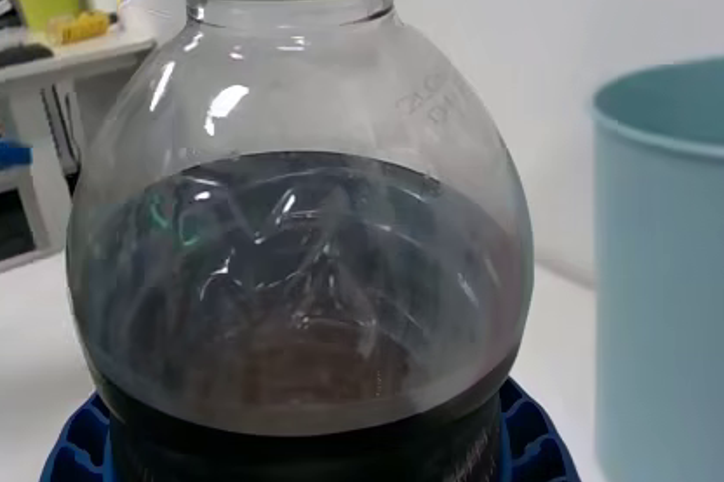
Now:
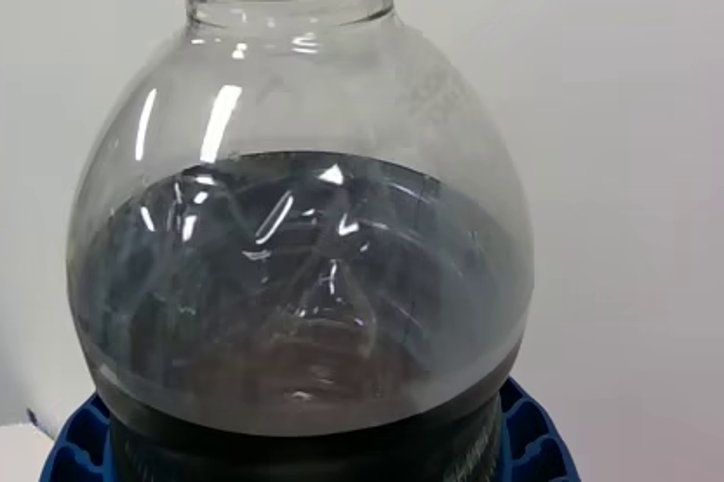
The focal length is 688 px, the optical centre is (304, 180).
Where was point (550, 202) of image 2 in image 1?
out of view
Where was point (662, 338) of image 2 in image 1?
out of view
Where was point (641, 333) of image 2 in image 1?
out of view
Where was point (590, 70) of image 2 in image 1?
out of view
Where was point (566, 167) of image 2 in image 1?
out of view
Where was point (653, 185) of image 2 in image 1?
out of view
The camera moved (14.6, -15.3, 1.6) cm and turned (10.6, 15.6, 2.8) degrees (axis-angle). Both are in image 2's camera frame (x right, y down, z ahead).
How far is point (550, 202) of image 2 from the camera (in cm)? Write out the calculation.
Match in image 1: out of view, so can't triangulate
Depth ~ 30.3 cm
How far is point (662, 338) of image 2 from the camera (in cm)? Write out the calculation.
Match in image 1: out of view, so can't triangulate
Depth ~ 28.2 cm
